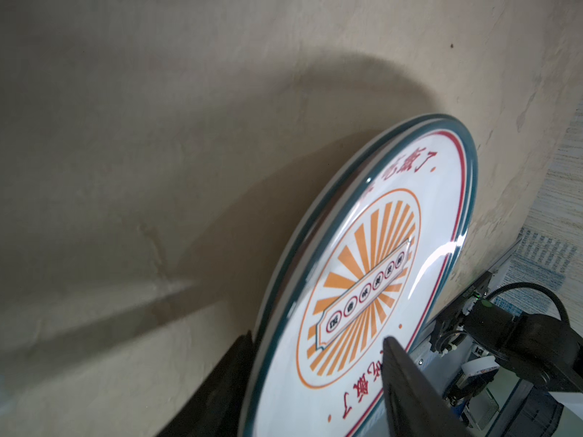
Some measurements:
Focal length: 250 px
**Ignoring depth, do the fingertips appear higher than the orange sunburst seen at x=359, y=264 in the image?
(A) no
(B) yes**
A

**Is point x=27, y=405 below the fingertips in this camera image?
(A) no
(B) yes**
B

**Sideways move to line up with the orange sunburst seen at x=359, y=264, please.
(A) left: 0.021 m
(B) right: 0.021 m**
B

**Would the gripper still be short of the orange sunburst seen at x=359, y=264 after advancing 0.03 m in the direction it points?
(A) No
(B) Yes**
B

